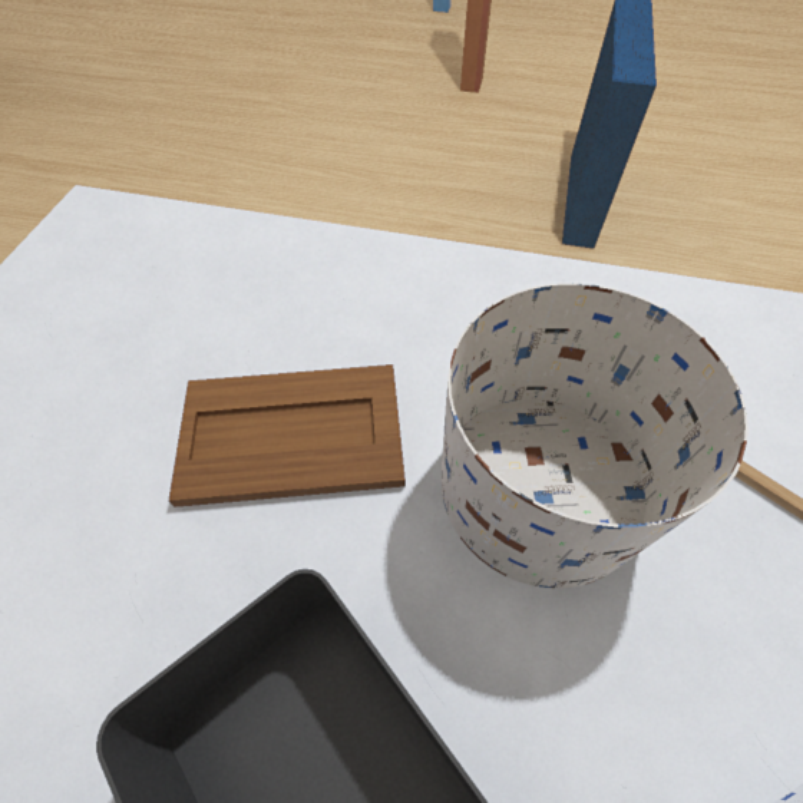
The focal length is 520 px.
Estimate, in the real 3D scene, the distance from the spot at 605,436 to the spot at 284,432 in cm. 27.4 cm
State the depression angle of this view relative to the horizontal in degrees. 57 deg
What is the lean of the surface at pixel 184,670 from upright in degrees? 0 deg
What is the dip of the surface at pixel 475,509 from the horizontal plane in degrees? 89 deg
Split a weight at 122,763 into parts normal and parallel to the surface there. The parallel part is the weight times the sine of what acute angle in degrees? 90 deg
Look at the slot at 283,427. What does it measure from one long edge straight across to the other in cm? 4.6 cm
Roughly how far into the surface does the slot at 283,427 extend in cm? 0.6 cm
